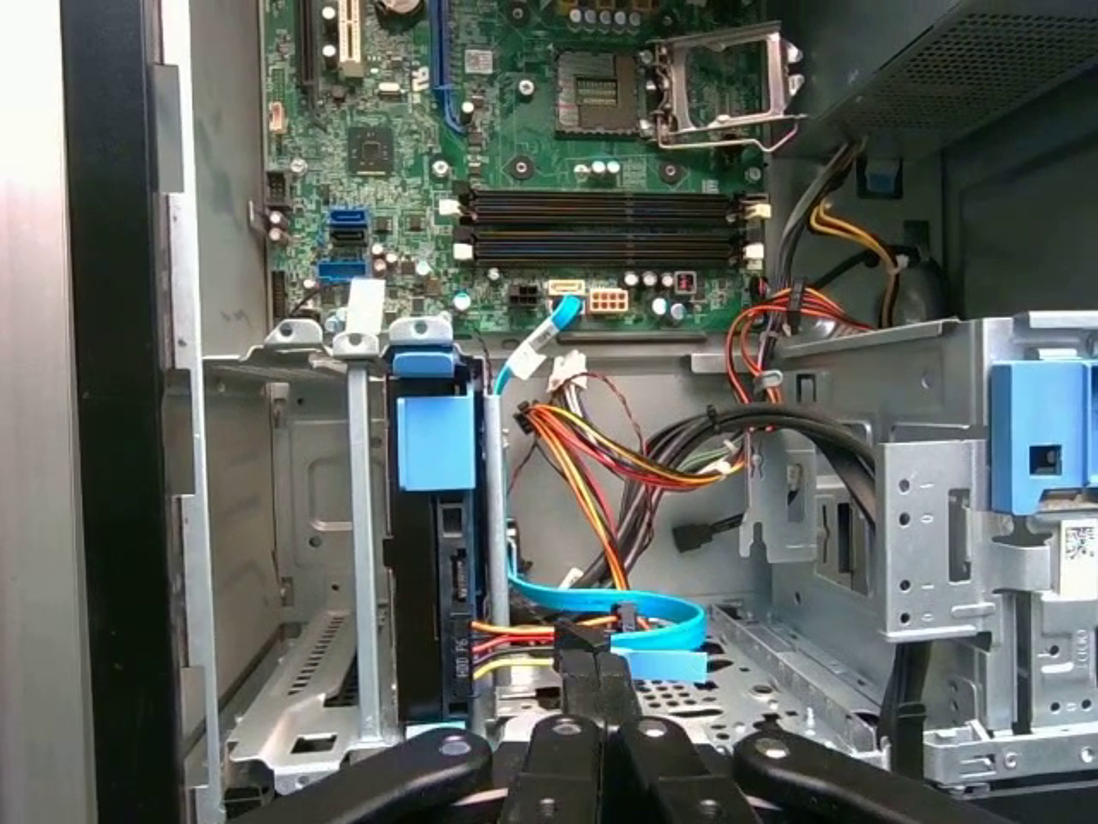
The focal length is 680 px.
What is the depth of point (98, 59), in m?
0.160
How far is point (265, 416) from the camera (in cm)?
32.0
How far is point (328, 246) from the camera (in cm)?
31.8
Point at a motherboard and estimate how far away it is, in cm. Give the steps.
Position in the image: (464, 153)
Edges: (268, 167), (764, 167)
Apparent size = 764 - 268 = 496 px
Actual size ≈ 24.2 cm
Depth = focal length · actual size / apparent size = 680 · 24.2 / 496 = 33.2 cm
